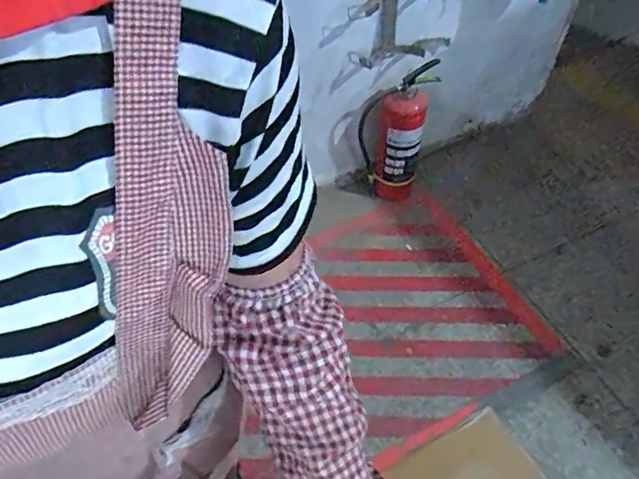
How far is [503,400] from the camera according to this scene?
1329 mm

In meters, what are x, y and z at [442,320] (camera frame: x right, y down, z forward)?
(0.374, 0.247, 1.545)

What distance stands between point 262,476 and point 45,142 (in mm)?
1212

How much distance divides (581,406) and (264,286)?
1283 mm

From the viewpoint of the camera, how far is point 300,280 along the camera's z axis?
14.72 inches

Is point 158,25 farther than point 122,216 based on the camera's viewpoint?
No

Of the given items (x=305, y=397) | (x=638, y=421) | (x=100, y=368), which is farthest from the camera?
(x=638, y=421)

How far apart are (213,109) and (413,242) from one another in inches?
60.51

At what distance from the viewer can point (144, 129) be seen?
8.46 inches

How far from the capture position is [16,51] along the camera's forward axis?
0.178 meters

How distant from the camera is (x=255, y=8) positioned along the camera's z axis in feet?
0.736

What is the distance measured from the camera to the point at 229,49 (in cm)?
22.1

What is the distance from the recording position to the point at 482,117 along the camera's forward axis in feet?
6.626

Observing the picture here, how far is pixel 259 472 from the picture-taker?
124.1 centimetres

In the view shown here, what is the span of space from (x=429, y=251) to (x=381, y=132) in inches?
16.83

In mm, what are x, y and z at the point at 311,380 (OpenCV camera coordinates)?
(-6, 112, 402)

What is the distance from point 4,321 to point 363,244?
5.152 feet

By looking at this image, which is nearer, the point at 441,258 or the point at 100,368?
the point at 100,368

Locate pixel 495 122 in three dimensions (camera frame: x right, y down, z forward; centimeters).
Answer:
(68.4, -45.5, 197.3)

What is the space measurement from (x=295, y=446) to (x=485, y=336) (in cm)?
117.4

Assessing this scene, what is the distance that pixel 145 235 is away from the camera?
234 millimetres

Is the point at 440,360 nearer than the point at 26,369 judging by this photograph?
No

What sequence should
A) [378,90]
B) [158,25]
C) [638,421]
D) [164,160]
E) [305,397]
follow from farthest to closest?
[378,90]
[638,421]
[305,397]
[164,160]
[158,25]
